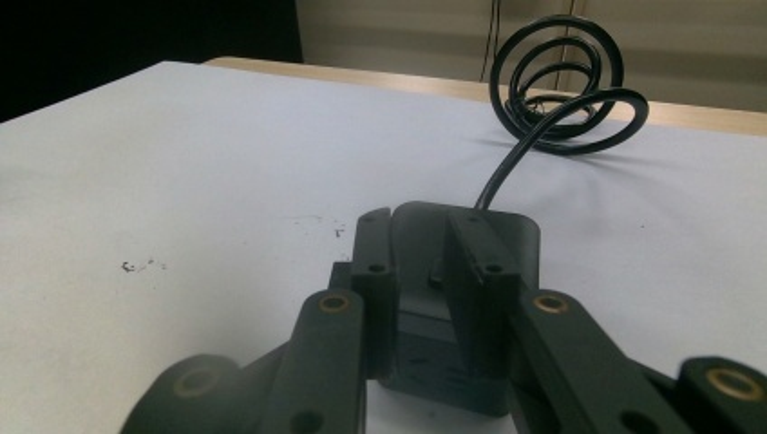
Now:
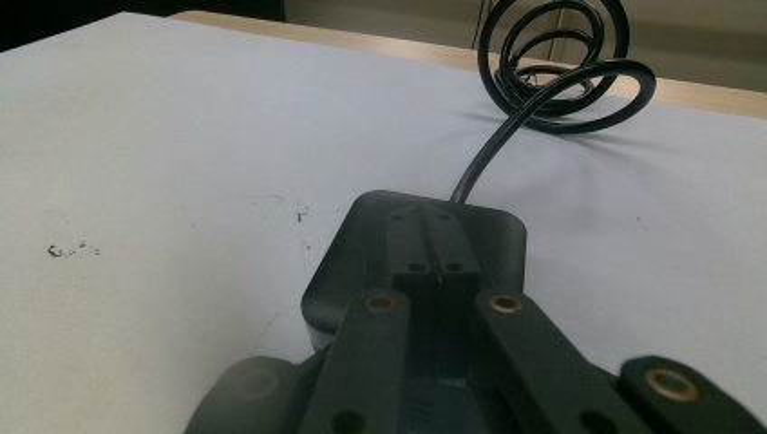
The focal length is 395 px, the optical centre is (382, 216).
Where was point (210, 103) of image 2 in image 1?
[249, 138]
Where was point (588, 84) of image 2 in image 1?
[591, 109]
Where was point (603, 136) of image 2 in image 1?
[607, 156]
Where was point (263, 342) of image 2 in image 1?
hidden
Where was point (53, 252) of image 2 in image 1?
[126, 267]
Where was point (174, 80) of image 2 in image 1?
[215, 119]
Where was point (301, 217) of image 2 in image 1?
[339, 233]
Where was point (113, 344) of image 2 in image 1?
[185, 342]
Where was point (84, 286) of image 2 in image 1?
[155, 295]
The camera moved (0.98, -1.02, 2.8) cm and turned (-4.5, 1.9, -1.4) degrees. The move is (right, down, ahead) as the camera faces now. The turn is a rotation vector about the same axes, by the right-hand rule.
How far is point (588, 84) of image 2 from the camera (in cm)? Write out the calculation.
Same point in image 1: (591, 109)
Lens distortion: small
With the camera's turn undone = (591, 109) rotated by (4.5, -1.9, 1.4) degrees = (582, 82)
Disparity in x = 582 - 588 = -6 px, too small to triangulate
Estimated depth ≈ 28.8 cm
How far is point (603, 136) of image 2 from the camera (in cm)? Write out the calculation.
Same point in image 1: (607, 156)
Lens distortion: small
With the camera's turn undone = (607, 156) rotated by (4.5, -1.9, 1.4) degrees = (595, 131)
Disparity in x = 595 - 603 = -8 px, too small to triangulate
Estimated depth ≈ 26.4 cm
